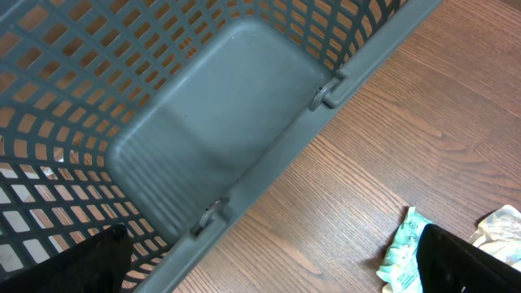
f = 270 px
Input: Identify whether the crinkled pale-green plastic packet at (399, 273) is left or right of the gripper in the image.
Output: Right for the crinkled pale-green plastic packet at (399, 273).
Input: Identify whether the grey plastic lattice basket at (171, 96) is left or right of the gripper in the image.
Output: Left for the grey plastic lattice basket at (171, 96).
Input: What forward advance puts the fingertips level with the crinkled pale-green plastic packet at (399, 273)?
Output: Roughly 167 mm ahead of the tips.
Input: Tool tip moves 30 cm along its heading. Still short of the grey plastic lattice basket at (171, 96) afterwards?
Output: yes
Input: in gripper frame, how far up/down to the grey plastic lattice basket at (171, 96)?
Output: In gripper coordinates, the vertical correction needed to align with the grey plastic lattice basket at (171, 96) is 48 mm down.
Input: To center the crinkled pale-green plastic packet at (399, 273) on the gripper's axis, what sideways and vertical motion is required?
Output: Shift 181 mm to the right and 229 mm down.
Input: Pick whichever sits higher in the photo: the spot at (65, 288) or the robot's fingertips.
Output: In the photo, the robot's fingertips appear higher than the spot at (65, 288).
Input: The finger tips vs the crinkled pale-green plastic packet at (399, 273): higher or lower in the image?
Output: The finger tips are higher in the image.
